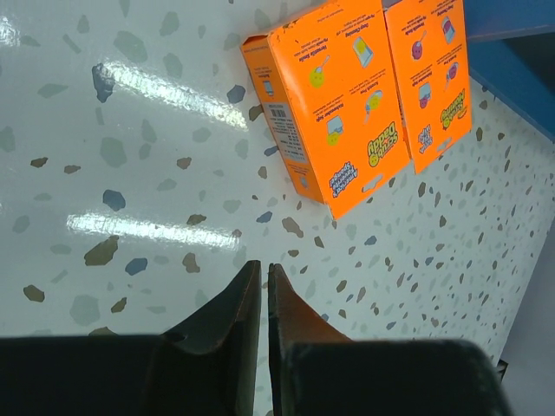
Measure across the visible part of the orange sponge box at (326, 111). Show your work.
Actual size ≈ 11.0 cm
Edge pixels: (271, 131), (395, 87)
Size in the image = sqrt((395 - 271)^2 + (131 - 87)^2) = 132 px
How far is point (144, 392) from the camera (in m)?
0.030
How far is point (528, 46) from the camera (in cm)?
43.9
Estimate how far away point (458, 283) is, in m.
0.533
